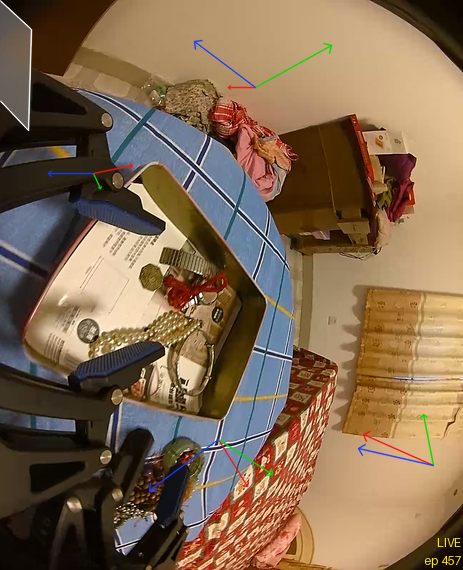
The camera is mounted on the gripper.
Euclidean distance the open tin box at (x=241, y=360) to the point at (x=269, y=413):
8.5 inches
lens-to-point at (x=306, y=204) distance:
39.5 inches
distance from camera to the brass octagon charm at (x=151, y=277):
7.2 inches
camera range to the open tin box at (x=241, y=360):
8.9 inches
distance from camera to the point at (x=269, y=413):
14.0 inches
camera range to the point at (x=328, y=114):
31.5 inches
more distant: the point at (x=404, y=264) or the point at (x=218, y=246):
the point at (x=404, y=264)
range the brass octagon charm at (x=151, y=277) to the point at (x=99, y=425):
5.3 inches
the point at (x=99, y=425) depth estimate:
2.5 inches
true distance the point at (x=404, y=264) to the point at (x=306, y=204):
52.8 inches
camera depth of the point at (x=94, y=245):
5.5 inches
